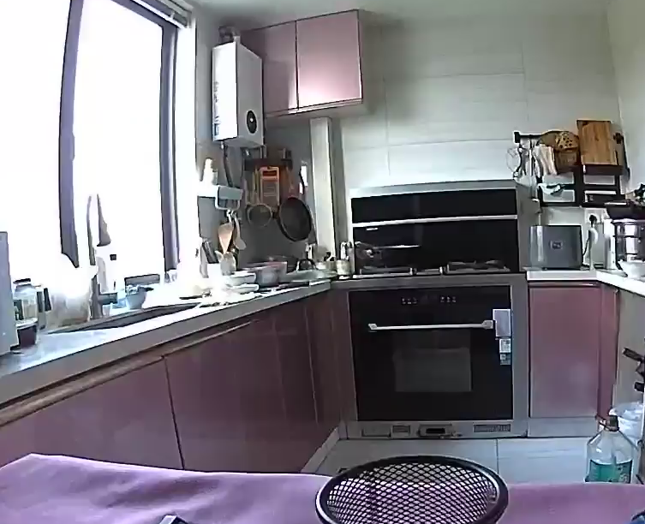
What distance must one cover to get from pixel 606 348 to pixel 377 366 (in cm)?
107.9

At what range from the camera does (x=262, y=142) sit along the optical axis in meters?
2.83

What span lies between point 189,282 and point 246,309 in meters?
0.68

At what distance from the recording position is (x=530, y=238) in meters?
2.65

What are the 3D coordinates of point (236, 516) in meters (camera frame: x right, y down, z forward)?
(-0.075, 0.200, 0.385)

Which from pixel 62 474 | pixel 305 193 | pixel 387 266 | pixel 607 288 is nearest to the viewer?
pixel 62 474

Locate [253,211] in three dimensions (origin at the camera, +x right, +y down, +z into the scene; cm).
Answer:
(-37.4, -28.3, 285.0)

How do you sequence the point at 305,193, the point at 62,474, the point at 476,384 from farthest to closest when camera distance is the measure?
the point at 305,193
the point at 476,384
the point at 62,474

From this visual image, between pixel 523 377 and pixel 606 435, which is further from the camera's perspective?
pixel 523 377

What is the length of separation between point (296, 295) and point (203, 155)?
98.0 centimetres

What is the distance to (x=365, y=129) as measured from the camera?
2972 mm

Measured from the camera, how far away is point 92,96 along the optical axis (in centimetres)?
194.0

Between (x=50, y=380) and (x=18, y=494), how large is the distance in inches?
15.54

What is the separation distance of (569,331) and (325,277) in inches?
44.91

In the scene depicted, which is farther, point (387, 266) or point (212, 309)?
point (387, 266)

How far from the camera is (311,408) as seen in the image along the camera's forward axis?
6.979ft

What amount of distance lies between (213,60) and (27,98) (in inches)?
46.44

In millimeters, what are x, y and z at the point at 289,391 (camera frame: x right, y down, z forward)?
(-126, 477, 1916)

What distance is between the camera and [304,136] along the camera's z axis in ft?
9.95

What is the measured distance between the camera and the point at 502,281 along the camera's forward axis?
2.24 m

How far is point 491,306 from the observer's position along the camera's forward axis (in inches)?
88.93

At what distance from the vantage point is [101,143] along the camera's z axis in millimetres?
2019

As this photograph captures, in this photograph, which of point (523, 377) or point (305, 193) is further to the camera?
point (305, 193)
